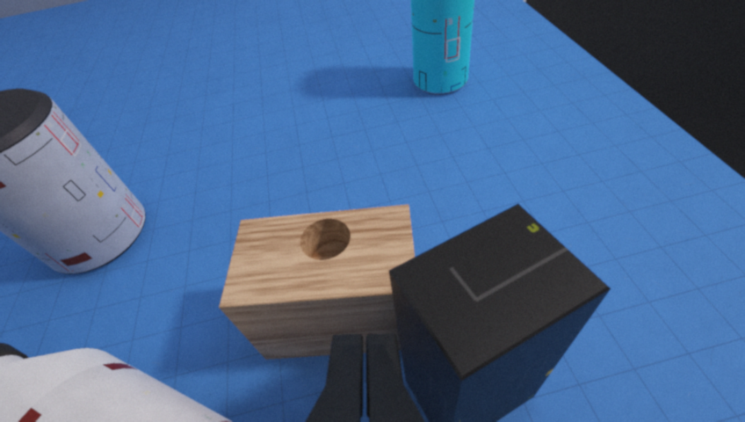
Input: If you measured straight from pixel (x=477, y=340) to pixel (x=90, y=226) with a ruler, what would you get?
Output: 0.267 m
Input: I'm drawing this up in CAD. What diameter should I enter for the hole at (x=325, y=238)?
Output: 0.026 m
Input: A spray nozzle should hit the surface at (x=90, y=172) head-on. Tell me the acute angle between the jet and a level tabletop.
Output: 0 degrees
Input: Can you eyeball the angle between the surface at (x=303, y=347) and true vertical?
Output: 0 degrees
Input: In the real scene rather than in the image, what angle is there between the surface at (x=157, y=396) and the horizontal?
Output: 58 degrees
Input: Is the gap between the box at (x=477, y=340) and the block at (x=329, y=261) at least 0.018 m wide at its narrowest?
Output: no
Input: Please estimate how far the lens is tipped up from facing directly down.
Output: 41 degrees
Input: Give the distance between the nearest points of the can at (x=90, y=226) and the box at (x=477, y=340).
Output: 0.223 m
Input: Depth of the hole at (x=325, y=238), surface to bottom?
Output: 0.021 m
